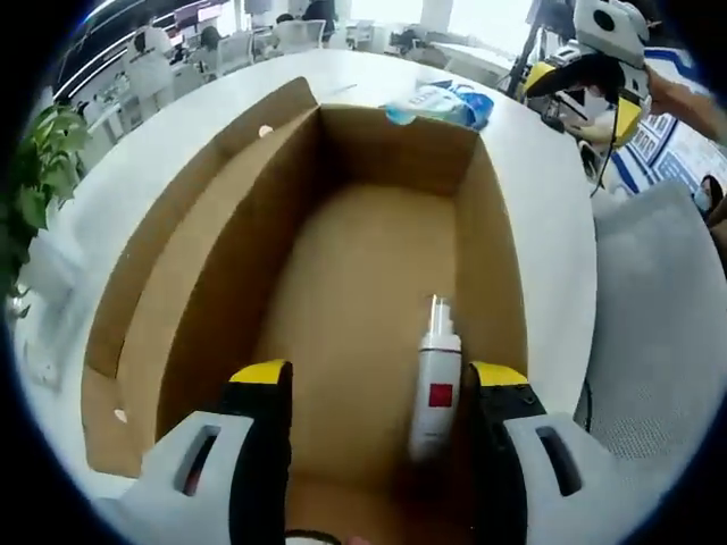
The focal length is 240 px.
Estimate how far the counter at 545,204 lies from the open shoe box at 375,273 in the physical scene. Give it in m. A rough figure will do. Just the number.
0.28
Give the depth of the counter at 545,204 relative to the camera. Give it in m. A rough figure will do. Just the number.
0.28
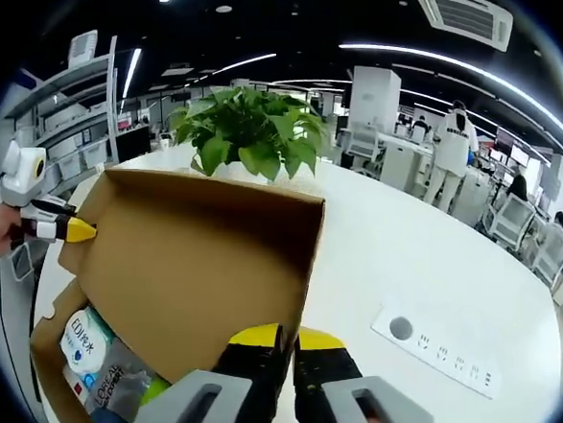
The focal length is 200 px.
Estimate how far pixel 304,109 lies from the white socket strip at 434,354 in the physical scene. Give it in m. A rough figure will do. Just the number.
0.52
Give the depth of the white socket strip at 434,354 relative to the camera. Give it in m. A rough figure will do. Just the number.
0.17
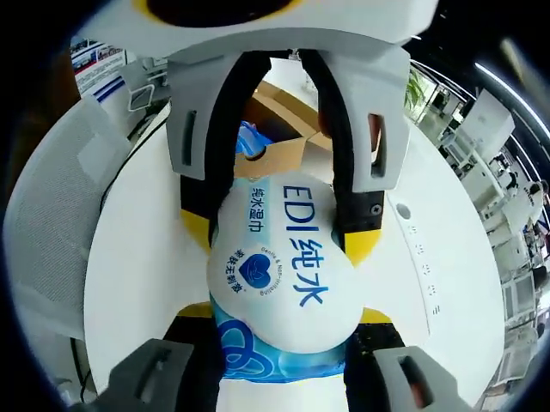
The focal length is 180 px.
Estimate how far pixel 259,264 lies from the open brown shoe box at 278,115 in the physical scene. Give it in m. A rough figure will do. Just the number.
0.26
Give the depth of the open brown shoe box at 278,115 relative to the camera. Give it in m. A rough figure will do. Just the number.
0.26
